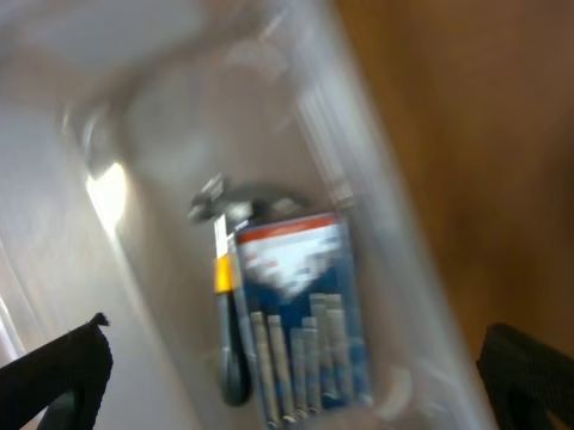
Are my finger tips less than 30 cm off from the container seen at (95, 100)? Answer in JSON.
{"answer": true}

